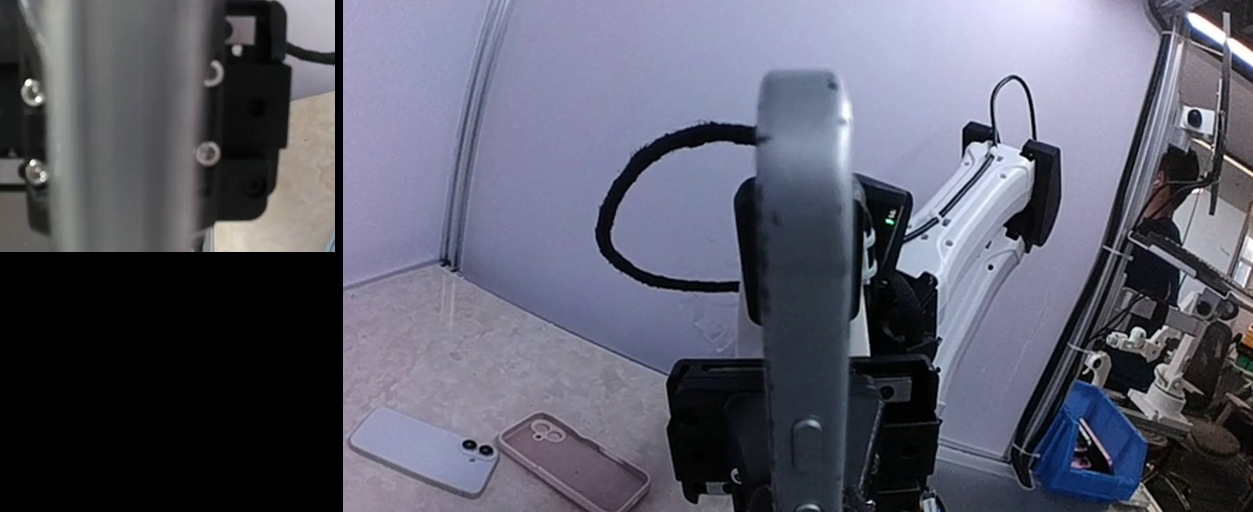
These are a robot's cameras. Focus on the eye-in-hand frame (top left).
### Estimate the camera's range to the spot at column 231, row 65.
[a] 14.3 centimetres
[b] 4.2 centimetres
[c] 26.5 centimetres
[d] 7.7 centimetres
a

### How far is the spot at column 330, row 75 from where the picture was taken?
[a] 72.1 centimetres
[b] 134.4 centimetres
a

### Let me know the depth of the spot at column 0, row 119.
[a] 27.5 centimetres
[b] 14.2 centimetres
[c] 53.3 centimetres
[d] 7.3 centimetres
b

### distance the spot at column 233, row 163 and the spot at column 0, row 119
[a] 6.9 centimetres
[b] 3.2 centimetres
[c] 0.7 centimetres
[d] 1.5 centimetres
a

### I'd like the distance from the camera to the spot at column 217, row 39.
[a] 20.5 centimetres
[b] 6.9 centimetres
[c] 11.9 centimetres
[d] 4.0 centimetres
c

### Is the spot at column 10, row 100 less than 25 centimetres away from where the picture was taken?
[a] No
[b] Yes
b

